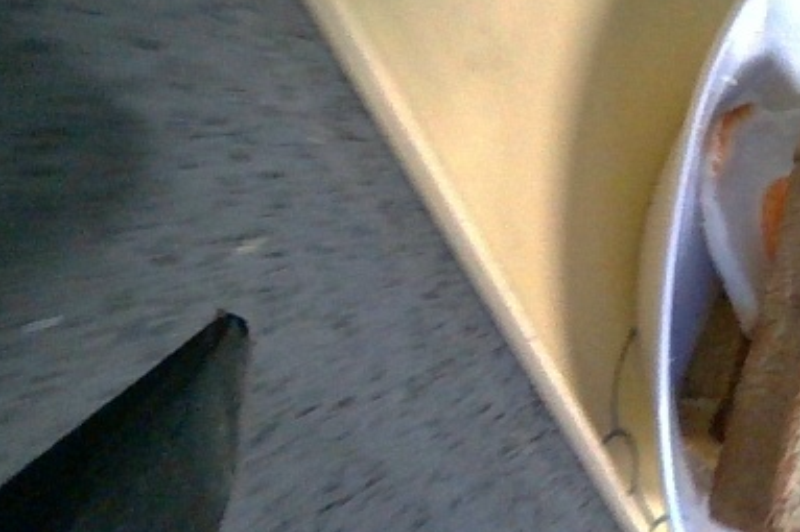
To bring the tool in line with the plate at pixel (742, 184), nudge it right.
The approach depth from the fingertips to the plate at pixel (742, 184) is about 137 millimeters.
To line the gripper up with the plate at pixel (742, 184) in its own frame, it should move 67 millimeters to the right and 59 millimeters down.
